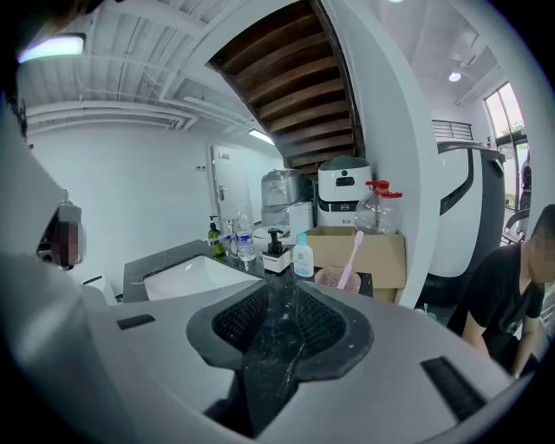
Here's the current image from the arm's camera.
From where this photo was taken, how far away is point (x=386, y=290)?
A) 75cm
B) 19cm
C) 47cm
D) 30cm
C
Is the camera closer to point (x=288, y=310) than to point (x=264, y=231)?
A) Yes
B) No
A
How much extra depth does point (x=196, y=132) have over point (x=278, y=299)?
A) 172cm
B) 64cm
C) 39cm
D) 105cm
A
Now find how far point (x=386, y=290) is from point (x=196, y=132).
A) 484cm
B) 330cm
C) 710cm
B
In this picture, how far from the camera is point (x=207, y=269)?
A) 59cm
B) 88cm
A
Are the camera and point (x=192, y=147) separated by more than 430cm?
A) No
B) Yes
A
